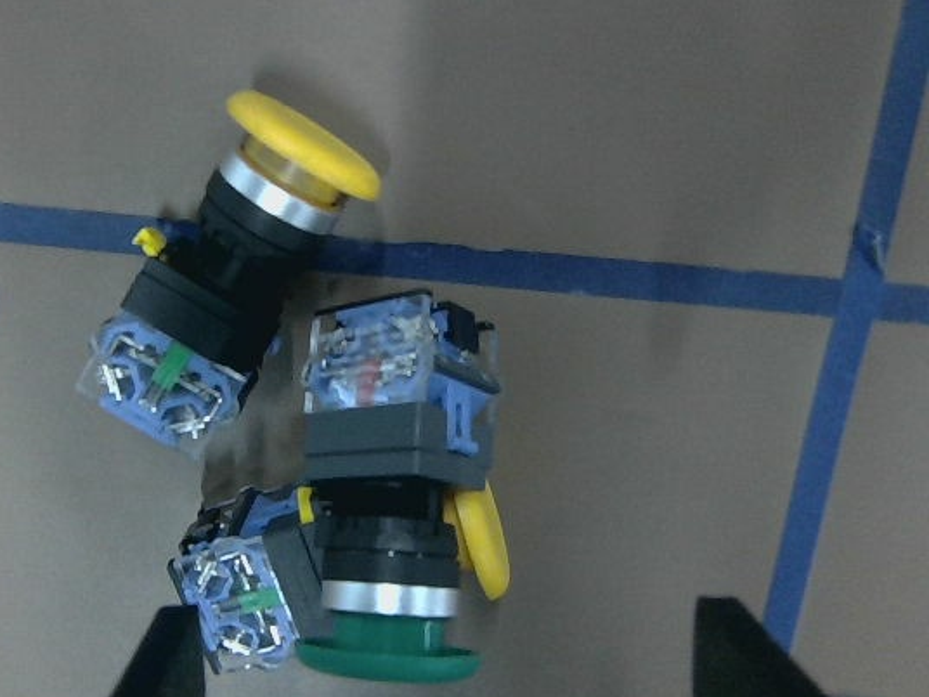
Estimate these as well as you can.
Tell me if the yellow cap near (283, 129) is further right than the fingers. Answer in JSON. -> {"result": false}
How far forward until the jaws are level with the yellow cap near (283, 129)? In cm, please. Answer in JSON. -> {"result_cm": 1.8}
